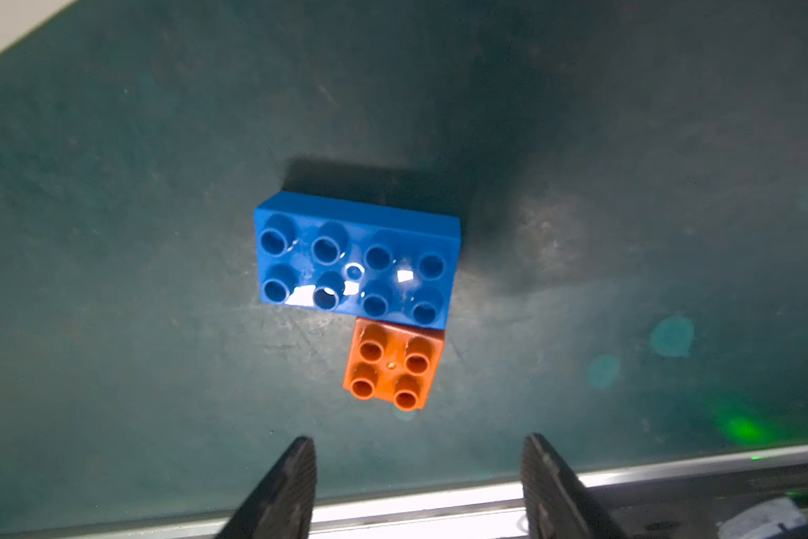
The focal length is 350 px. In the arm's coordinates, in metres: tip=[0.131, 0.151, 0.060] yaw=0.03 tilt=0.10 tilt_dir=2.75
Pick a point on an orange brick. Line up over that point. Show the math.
Orange brick: at (393, 365)
Going straight down, the gripper lands at: (417, 371)
Offset right in the picture ≈ -0.009 m
Offset up in the picture ≈ 0.000 m
Picture right, in the arm's axes = (cos(yaw), sin(yaw)) = (cos(0.03), sin(0.03)) = (1.000, 0.030)
Picture up, in the arm's axes = (-sin(yaw), cos(yaw)) = (-0.030, 1.000)
Move = offset right · picture right + offset up · picture up = -0.009 · (1.000, 0.030) + 0.000 · (-0.030, 1.000) = (-0.009, 0.000) m
Target = tip + move = (0.131, 0.151) + (-0.009, 0.000) = (0.122, 0.151) m
Distance to move = √((-0.009)² + 0.000²) = 0.009 m
Lined up before moving (within 0.02 m)? 0.009 < 0.02, so yes
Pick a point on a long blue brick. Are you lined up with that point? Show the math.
Long blue brick: at (356, 261)
Going straight down, the gripper lands at: (417, 371)
Offset right in the picture ≈ -0.020 m
Offset up in the picture ≈ 0.040 m
Picture right, in the arm's axes = (cos(yaw), sin(yaw)) = (cos(0.03), sin(0.03)) = (1.000, 0.030)
Picture up, in the arm's axes = (-sin(yaw), cos(yaw)) = (-0.030, 1.000)
Move = offset right · picture right + offset up · picture up = -0.020 · (1.000, 0.030) + 0.040 · (-0.030, 1.000) = (-0.021, 0.039) m
Target = tip + move = (0.131, 0.151) + (-0.021, 0.039) = (0.110, 0.190) m
Distance to move = √((-0.021)² + 0.039²) = 0.044 m
Lined up (within 0.02 m)? 0.044 ≥ 0.02, so no
